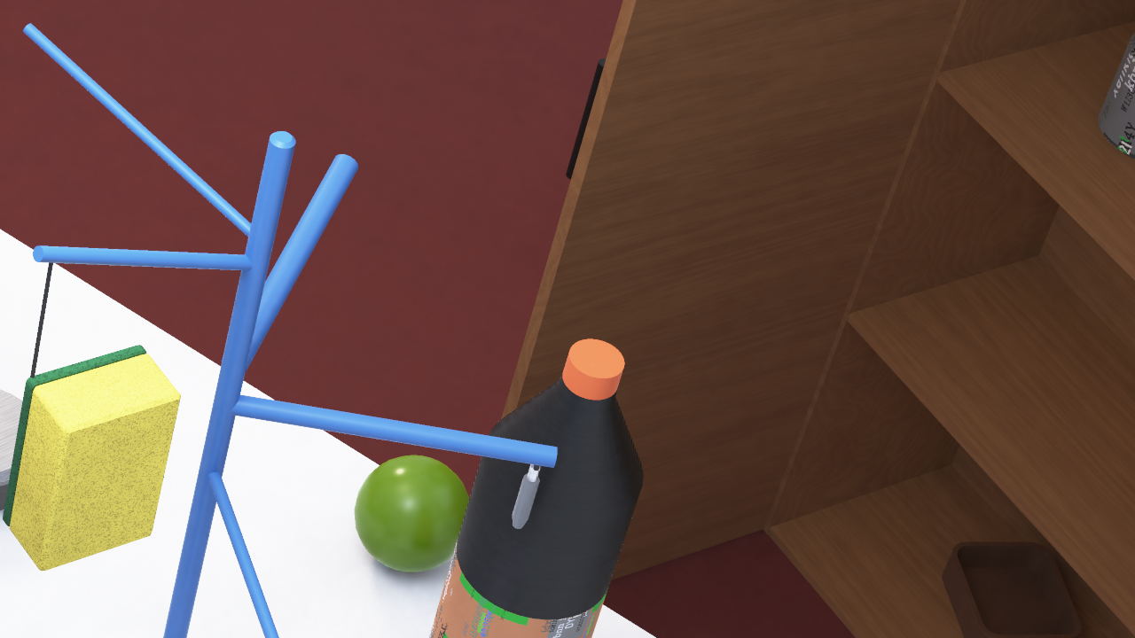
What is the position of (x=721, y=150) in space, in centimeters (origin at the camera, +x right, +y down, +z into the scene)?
(12.6, -13.8, 281.6)

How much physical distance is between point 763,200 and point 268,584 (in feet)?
3.086

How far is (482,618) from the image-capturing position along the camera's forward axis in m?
1.889

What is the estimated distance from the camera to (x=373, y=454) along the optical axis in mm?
3243

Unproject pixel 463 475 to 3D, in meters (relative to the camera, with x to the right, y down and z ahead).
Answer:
(-0.098, 0.148, 3.249)

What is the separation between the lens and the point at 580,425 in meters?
1.815

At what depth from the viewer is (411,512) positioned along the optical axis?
2051 mm

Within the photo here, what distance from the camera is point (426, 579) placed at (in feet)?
6.883

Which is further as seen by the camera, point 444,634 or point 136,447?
point 444,634

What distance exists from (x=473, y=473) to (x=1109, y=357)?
606 mm

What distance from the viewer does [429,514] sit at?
205.3cm

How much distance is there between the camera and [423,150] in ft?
11.790

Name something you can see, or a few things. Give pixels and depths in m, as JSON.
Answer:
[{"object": "sponge", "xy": [90, 456], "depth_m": 1.654}, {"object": "plug", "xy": [526, 498], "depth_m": 1.799}]

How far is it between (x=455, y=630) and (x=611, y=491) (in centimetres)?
14.2

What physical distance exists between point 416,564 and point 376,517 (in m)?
0.038

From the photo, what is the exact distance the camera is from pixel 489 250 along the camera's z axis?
3.498 meters

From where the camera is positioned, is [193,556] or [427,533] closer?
[193,556]

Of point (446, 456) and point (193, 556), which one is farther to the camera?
point (446, 456)
